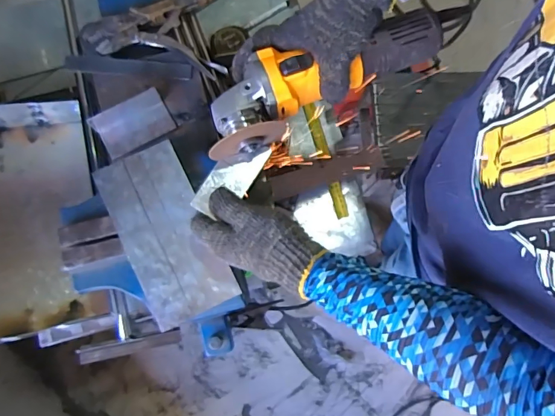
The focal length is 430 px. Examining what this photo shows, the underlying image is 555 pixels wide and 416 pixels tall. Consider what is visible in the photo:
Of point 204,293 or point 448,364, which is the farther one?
point 204,293

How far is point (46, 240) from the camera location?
27.41 inches

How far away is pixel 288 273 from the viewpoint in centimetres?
41.0

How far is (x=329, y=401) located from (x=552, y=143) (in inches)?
43.16

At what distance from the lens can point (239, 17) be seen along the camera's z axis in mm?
848

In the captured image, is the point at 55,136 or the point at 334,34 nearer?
the point at 334,34

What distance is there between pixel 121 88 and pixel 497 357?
0.569 meters

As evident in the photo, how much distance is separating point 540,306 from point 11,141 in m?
0.797

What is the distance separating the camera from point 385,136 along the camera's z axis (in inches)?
38.15

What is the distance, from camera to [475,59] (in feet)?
4.947

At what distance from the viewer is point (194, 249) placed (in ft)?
1.632

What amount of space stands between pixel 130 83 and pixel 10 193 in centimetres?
29.5

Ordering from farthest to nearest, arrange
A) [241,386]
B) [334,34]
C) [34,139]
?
1. [241,386]
2. [34,139]
3. [334,34]

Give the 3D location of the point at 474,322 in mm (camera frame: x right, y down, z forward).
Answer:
(150, 87, 323)

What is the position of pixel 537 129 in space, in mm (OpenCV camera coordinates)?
(178, -54, 292)

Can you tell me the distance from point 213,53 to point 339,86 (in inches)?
17.21

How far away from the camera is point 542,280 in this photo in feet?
0.967

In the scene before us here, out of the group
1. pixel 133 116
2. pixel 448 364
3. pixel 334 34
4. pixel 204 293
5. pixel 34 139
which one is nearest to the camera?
pixel 448 364

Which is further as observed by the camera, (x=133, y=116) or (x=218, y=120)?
(x=133, y=116)

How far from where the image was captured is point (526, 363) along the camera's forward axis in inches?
11.51

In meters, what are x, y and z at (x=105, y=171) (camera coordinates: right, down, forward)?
(-0.206, -0.044, 0.509)

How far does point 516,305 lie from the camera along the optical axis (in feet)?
1.028

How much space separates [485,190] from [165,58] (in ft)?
1.572
